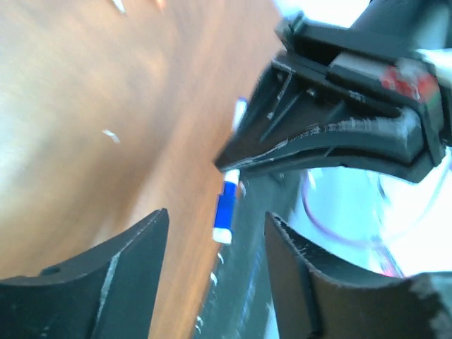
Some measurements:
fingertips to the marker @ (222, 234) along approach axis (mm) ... 6
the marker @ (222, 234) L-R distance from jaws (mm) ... 3 right
